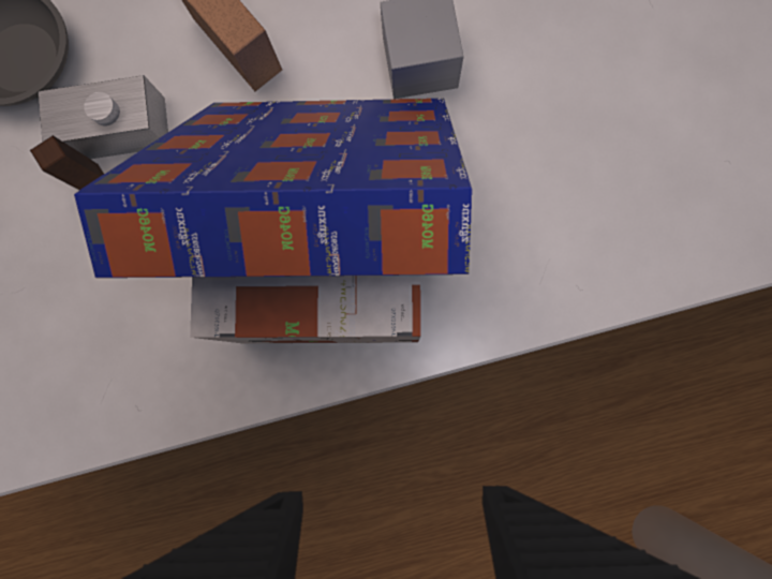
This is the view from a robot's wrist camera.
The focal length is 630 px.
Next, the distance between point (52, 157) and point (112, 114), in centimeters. about 4.5 centimeters
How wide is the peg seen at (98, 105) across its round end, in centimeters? about 1.8 centimeters
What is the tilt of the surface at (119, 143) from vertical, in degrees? about 0°
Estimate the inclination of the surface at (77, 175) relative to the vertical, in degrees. about 0°
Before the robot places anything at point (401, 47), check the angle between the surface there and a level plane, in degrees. about 0°
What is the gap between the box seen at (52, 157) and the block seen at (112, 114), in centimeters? about 0.5 centimeters
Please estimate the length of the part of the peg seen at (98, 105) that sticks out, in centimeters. about 1.0 centimeters
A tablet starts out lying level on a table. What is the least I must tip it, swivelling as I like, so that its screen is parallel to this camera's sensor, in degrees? about 7°
